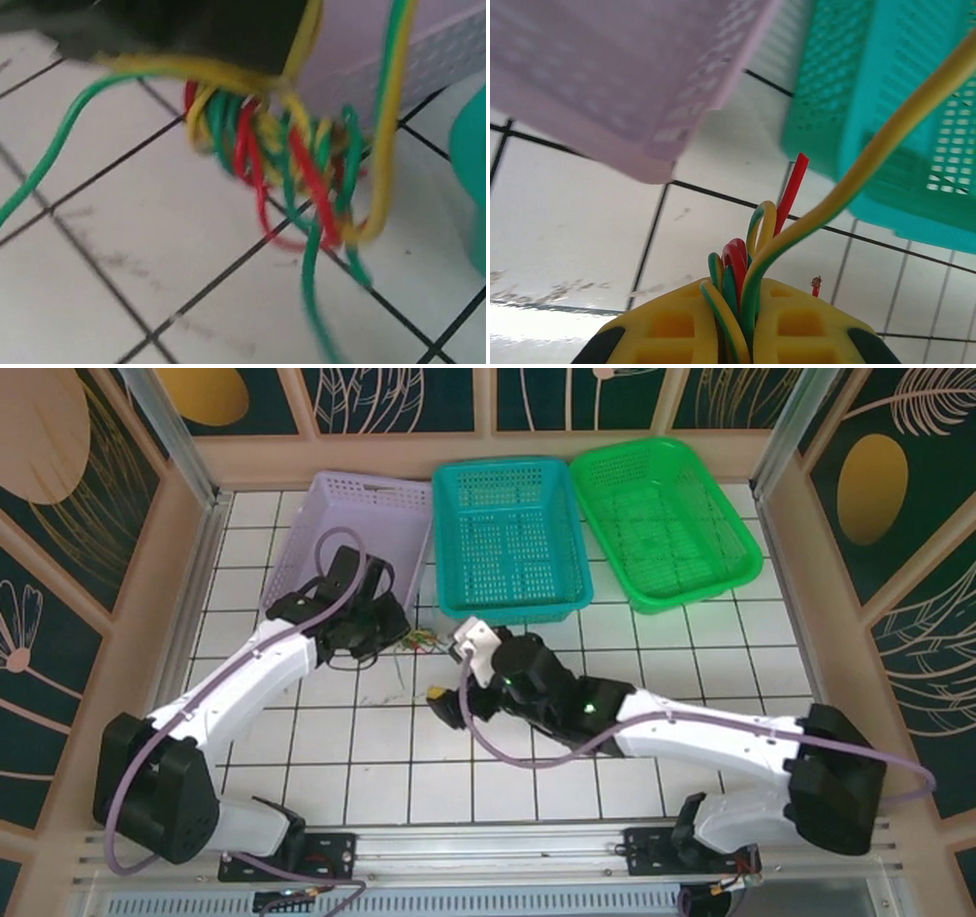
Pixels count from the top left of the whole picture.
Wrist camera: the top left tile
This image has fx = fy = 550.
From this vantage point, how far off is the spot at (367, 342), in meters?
Roughly 0.28 m.

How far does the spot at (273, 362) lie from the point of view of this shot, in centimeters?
Roughly 27 cm.

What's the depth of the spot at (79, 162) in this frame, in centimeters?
Roughly 34 cm.

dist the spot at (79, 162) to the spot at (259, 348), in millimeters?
Roughly 156 mm.

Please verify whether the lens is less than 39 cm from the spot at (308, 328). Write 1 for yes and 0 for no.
1

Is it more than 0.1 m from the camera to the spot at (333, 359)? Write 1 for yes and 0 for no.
1

